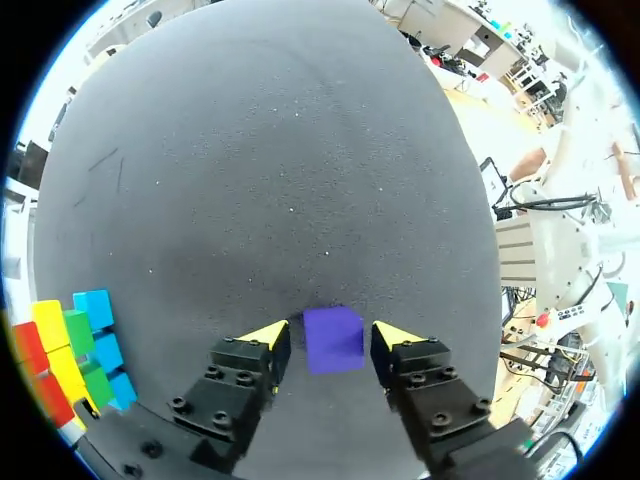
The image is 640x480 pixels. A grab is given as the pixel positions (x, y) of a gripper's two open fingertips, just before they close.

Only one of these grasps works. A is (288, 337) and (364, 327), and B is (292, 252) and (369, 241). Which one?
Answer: A

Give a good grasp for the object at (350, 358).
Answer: [[285, 334], [368, 329]]

